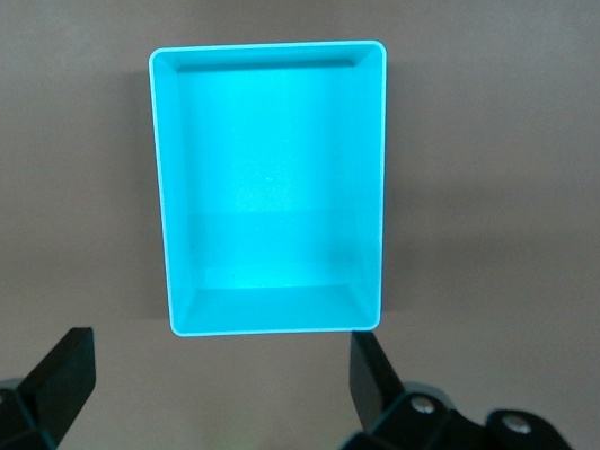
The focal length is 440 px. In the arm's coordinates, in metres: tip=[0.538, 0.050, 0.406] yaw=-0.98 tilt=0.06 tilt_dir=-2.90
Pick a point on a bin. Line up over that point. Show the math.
Bin: pixel (166, 202)
Spot straight below the gripper: (250, 174)
Offset right in the picture ~ -0.089 m
Offset up in the picture ~ -0.016 m
Picture right, in the arm's axes = (cos(yaw), sin(yaw)) = (cos(-0.98), sin(-0.98)) = (0.557, -0.830)
Picture up, in the arm's axes = (-sin(yaw), cos(yaw)) = (0.830, 0.557)
Move = offset right * picture right + offset up * picture up = -0.089 * (0.557, -0.830) + (-0.016) * (0.830, 0.557) = (-0.063, 0.065) m
Goal = tip + move = (0.538, 0.050) + (-0.063, 0.065) = (0.475, 0.115) m
Length of the move = sqrt((-0.063)**2 + 0.065**2) = 0.091 m
Lined up before moving (within 0.02 m)? 0.091 >= 0.02, so no
